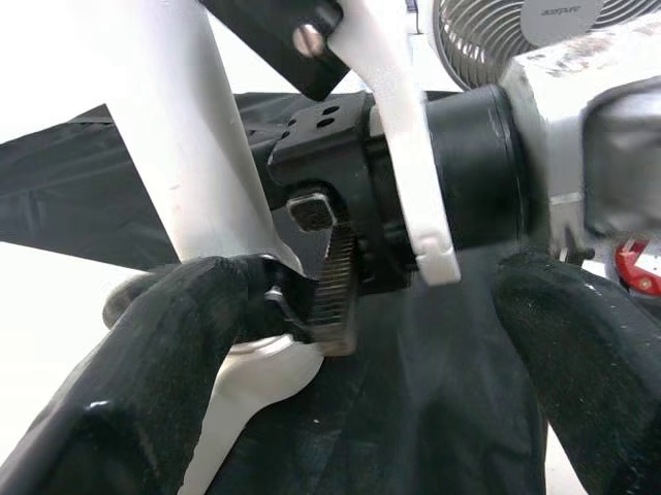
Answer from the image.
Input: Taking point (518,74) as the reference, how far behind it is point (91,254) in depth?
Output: 190 mm
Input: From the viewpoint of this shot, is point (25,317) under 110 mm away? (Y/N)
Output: N
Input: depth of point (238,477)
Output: 164 mm
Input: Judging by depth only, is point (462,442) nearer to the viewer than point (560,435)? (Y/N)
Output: N
